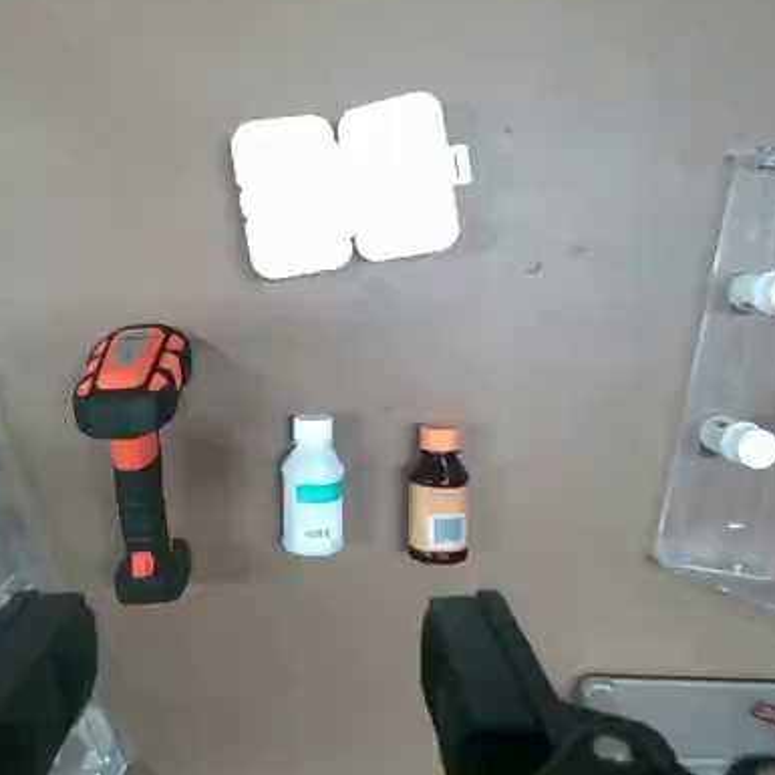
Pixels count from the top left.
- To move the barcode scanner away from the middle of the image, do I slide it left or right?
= left
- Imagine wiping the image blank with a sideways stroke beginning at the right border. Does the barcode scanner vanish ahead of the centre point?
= no
